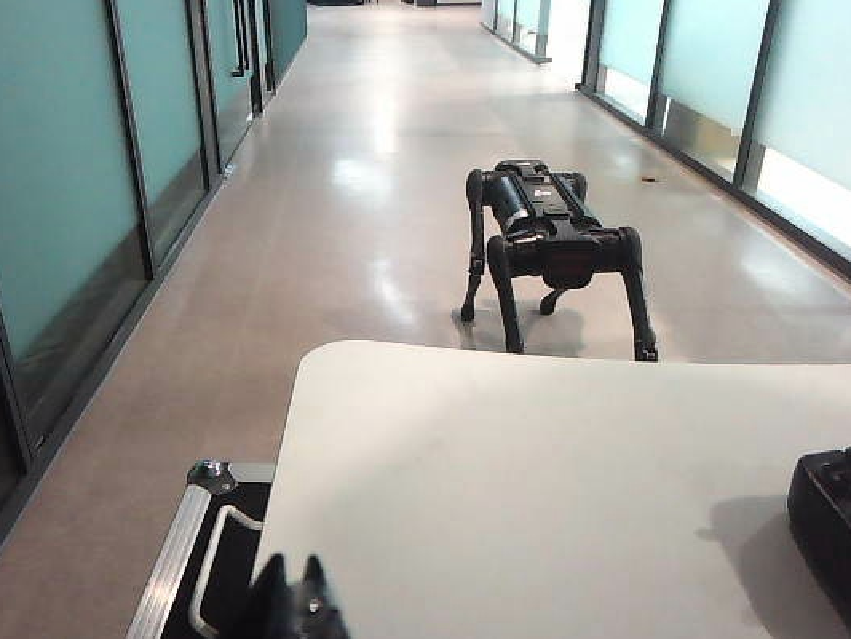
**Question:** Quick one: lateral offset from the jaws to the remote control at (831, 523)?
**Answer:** Something like 26.2 centimetres right.

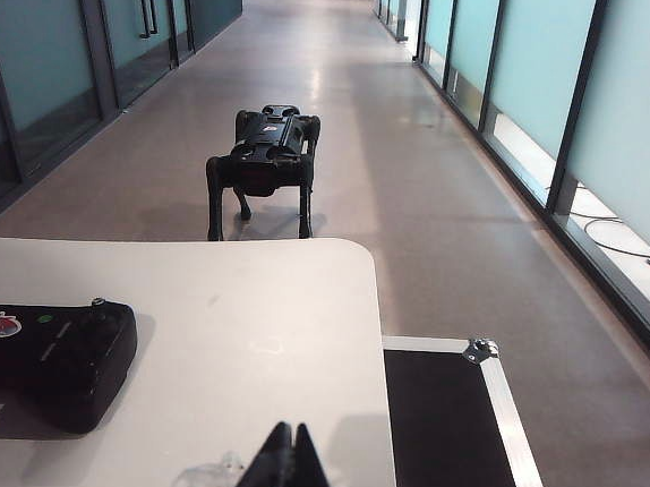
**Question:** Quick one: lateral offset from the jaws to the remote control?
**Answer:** Something like 20.7 centimetres left.

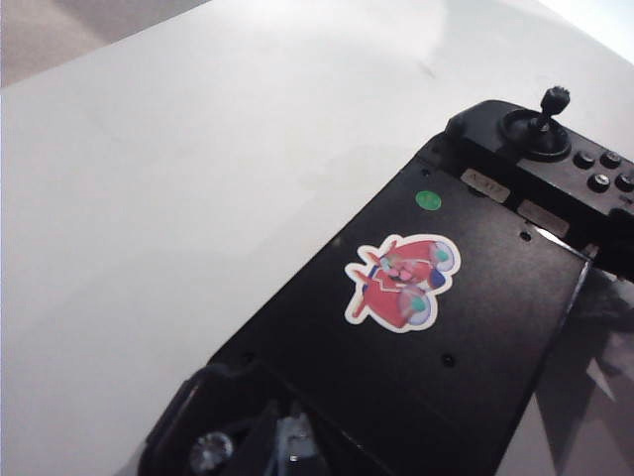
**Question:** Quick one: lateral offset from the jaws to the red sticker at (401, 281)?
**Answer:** Something like 3.5 centimetres right.

